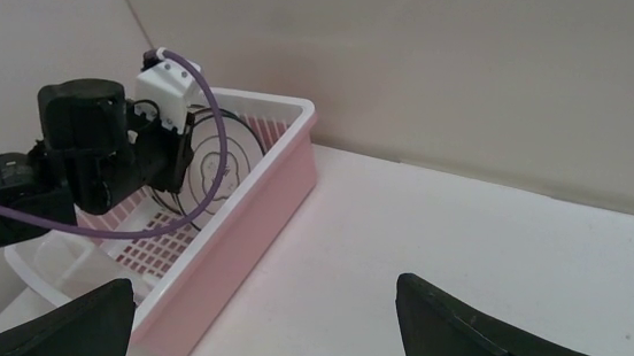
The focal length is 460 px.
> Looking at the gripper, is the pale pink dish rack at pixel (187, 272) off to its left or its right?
left
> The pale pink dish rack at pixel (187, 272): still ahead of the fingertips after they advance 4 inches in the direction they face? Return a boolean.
true
